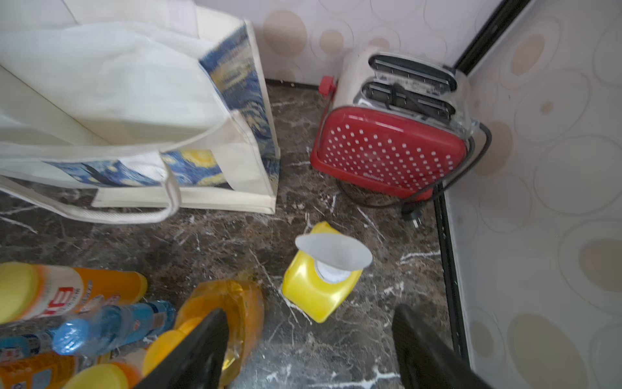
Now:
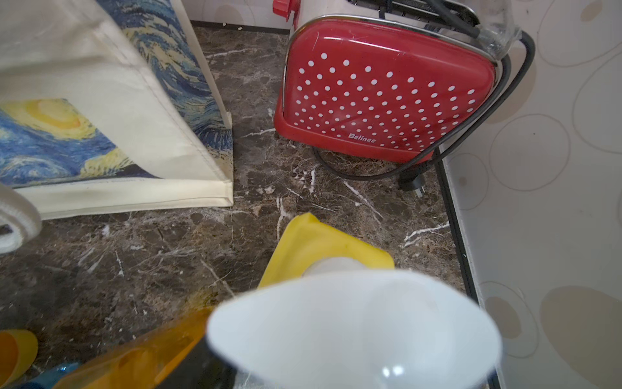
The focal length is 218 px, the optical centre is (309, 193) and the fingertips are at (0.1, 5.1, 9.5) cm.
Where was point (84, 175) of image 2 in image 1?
[197, 184]
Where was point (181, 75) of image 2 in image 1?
[258, 129]
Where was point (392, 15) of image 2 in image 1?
[394, 107]
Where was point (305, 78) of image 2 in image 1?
[334, 136]
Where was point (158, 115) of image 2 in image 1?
[250, 160]
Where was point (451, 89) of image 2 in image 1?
[433, 153]
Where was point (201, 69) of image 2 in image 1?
[269, 125]
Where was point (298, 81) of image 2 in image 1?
[330, 137]
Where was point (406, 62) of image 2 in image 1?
[401, 135]
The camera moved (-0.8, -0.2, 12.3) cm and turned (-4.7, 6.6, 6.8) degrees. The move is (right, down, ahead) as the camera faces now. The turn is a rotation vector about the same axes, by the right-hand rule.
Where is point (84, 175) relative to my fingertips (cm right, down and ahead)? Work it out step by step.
Same point in image 1: (197, 184)
Lens distortion: small
Without the rotation = (197, 184) rotated by (4.7, -6.6, -6.8) degrees = (161, 181)
Disparity in x = 161 - 84 = 77 px
Pixels from centre = 161 - 309 = -148 px
Depth = (focal length * move right - pixels from centre * move ahead) / disparity = (218 * (-0.8) - (-148) * 12.3) / 77 = (-174.4 - (-1820.4)) / 77 = 1646 / 77 = 21.4 cm
Right of the camera: about -22.3 cm
Down from the camera: about -1.6 cm
From the fingertips = (right, down, depth) - fingertips = (-22.3, -1.6, 21.4) - (0.1, 5.1, 9.5) = (-22.4, -6.7, 11.9) cm
Would the fingertips close on that exact spot? no
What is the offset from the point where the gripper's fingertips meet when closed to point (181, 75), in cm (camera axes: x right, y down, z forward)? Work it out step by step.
Same point in image 1: (258, 129)
Lens distortion: small
Without the rotation = (258, 129) rotated by (4.7, -6.6, -6.8) degrees = (220, 115)
Disparity in y = 115 - 75 = 40 px
Pixels from centre = 115 - 193 = -78 px
Depth = (focal length * move down - pixels from centre * move ahead) / disparity = (218 * (-0.2) - (-78) * 12.3) / 40 = (-43.6 - (-959.4)) / 40 = 915.8 / 40 = 22.9 cm
Right of the camera: about -13.5 cm
Down from the camera: about -11.6 cm
From the fingertips = (right, down, depth) - fingertips = (-13.5, -11.6, 22.9) - (0.1, 5.1, 9.5) = (-13.6, -16.7, 13.4) cm
Would the fingertips close on that exact spot? no
